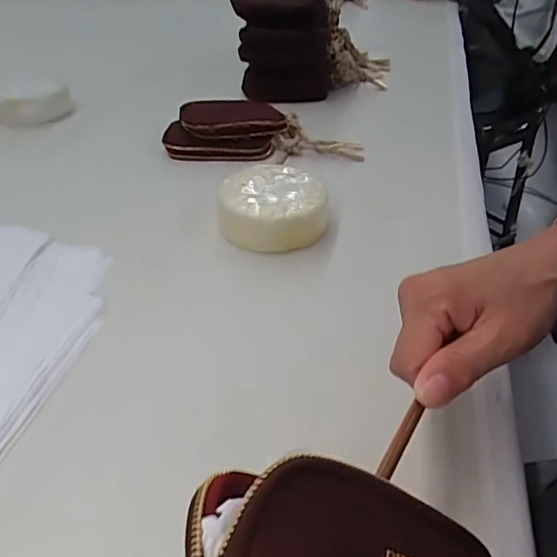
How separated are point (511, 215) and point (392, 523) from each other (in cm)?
172.5

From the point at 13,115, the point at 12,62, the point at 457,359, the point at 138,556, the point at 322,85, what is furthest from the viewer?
the point at 12,62

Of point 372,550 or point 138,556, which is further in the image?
point 138,556

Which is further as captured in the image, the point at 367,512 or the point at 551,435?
the point at 551,435

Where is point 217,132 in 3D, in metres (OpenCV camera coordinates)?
(-0.067, -0.162, 0.578)

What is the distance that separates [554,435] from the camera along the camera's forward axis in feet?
1.589

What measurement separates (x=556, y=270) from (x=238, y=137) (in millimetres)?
390

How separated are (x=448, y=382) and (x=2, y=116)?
0.646 m

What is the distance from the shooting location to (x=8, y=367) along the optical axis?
0.334 m

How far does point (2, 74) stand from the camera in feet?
4.459

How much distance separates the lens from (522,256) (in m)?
0.277

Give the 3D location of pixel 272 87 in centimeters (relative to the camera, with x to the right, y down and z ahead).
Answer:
(-0.8, -27.2, 74.1)

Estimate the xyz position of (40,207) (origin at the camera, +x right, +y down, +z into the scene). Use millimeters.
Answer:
(-466, -139, 1020)

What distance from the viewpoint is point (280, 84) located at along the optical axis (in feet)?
2.401

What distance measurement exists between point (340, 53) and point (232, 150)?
29.0 centimetres

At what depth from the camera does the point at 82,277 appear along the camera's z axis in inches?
15.88

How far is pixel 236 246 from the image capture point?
448mm

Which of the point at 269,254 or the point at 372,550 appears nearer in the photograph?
the point at 372,550

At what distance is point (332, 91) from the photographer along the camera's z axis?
0.778 metres

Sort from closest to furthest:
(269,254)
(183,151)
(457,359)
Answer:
(457,359) < (269,254) < (183,151)

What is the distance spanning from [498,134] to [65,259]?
54.02 inches

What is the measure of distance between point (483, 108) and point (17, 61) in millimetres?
1201

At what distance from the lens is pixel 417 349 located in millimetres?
262
